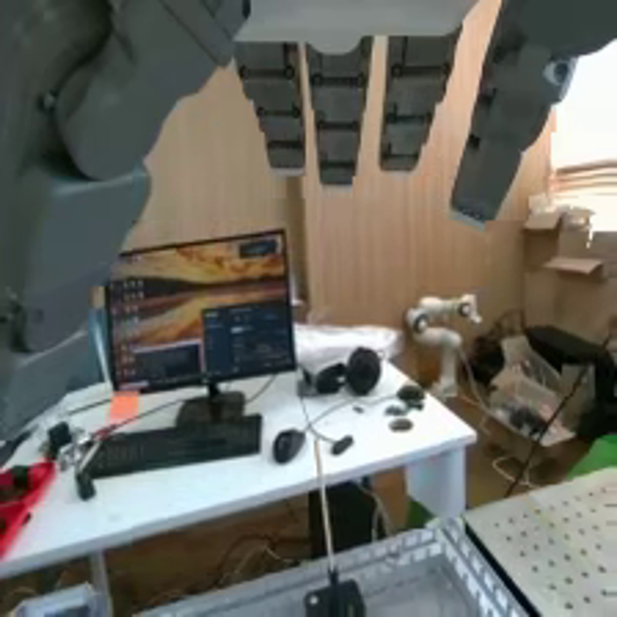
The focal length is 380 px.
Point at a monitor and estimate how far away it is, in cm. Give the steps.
Pixel: (210, 312)
Opposite edges: (110, 321), (291, 307)
Apparent size = sqrt((291 - 110)**2 + (321 - 307)**2) = 182 px
Physical size ~ 53.2 cm
Distance = focal length * physical size / apparent size = 380 * 53.2 / 182 = 111.1 cm
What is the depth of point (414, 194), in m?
2.880
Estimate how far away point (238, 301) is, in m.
1.122
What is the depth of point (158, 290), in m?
1.107
